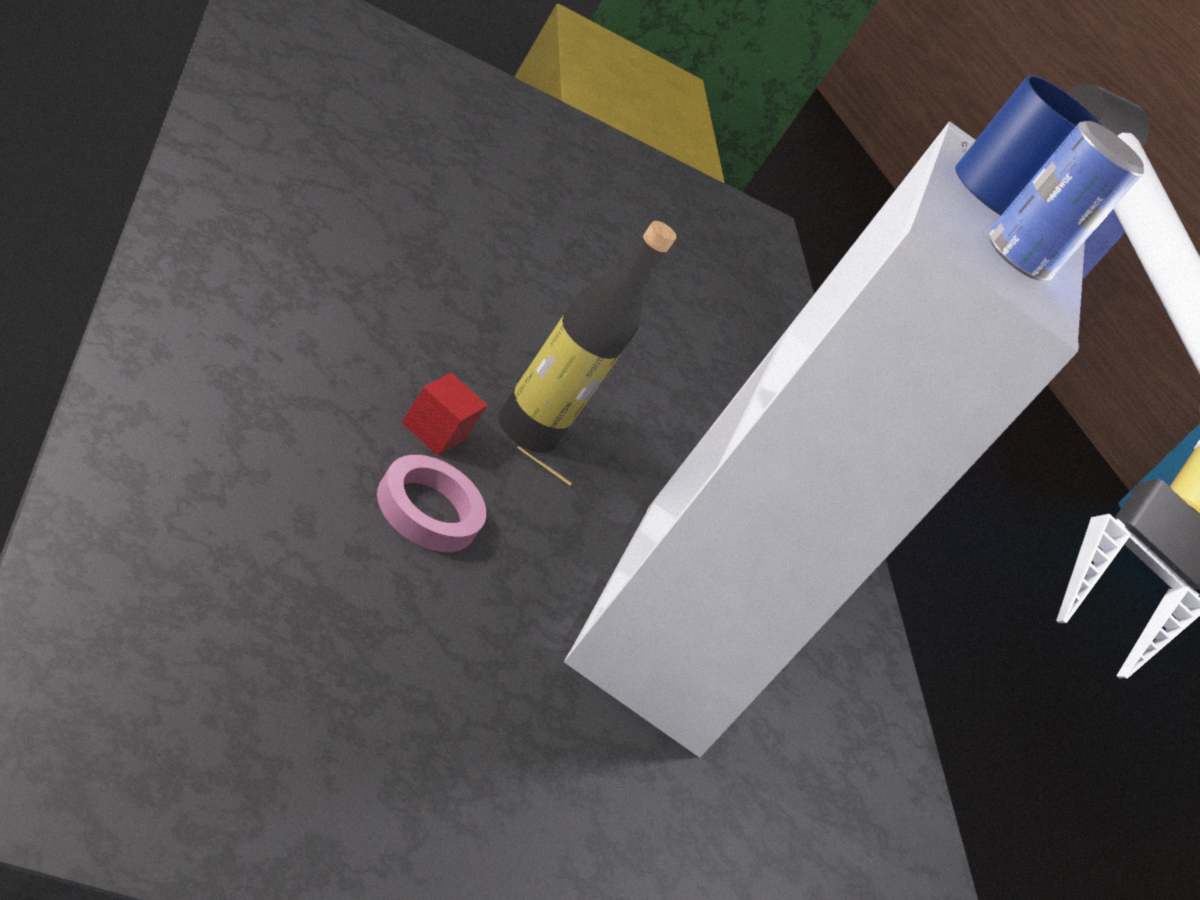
(1) Hey, which is nearer the camera, the can at (1066, 201) or the cube at (444, 413)?
Solution: can
(2) Please tell me the depth of the bottle at (582, 348) as seen from the camera. Measure in metres. Number only.
Solution: 1.65
(3) The spot at pixel (669, 513) vs the spot at pixel (81, 178), which is nearer the lens?
Solution: spot at pixel (669, 513)
(4) Let me know the depth of the spot at pixel (305, 309). Measure in metres. Number only.
Solution: 1.70
(5) How far back is the spot at pixel (969, 59) relative to the spot at pixel (112, 783), as seen by the camera (metres)? Number only.
Solution: 3.73
(6) So which is further, the spot at pixel (105, 541) or the spot at pixel (1131, 412)?
Solution: spot at pixel (1131, 412)
(7) Q: distance between the cube at (444, 413) and the spot at pixel (669, 513) (metres)? Number only.
Solution: 0.30
